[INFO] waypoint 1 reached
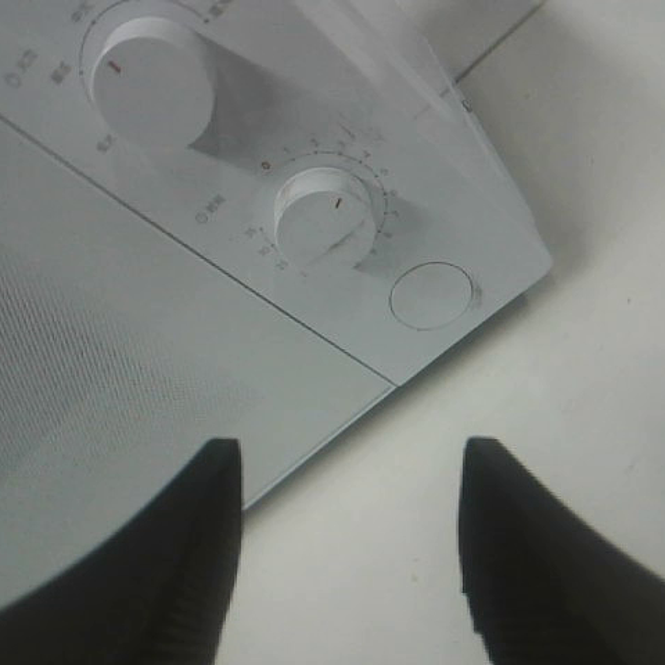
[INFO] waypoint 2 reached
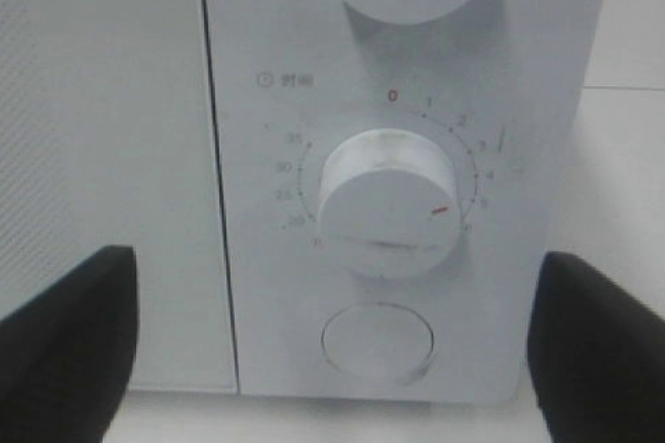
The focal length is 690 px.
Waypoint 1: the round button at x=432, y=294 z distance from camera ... 29cm
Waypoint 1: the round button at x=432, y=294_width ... 4cm
